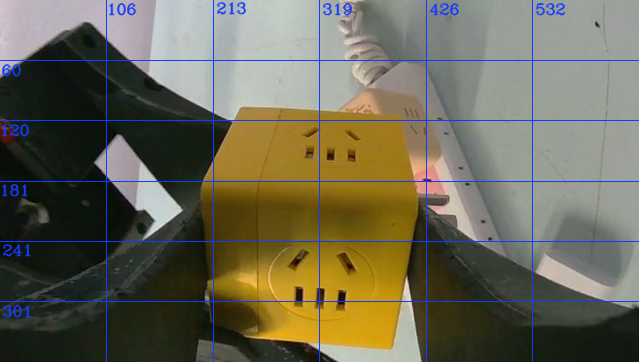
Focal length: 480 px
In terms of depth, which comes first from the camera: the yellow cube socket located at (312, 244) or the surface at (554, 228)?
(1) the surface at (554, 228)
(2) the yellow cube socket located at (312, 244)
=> (2) the yellow cube socket located at (312, 244)
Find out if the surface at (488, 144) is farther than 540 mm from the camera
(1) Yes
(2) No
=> (2) No
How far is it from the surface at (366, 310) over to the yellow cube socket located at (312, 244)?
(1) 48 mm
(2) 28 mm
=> (2) 28 mm
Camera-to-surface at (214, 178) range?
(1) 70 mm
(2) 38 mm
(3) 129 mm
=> (3) 129 mm
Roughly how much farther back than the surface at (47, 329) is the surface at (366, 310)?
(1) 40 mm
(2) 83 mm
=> (2) 83 mm
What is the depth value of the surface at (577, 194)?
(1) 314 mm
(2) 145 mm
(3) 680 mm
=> (1) 314 mm
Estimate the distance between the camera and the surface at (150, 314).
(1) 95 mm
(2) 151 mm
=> (1) 95 mm
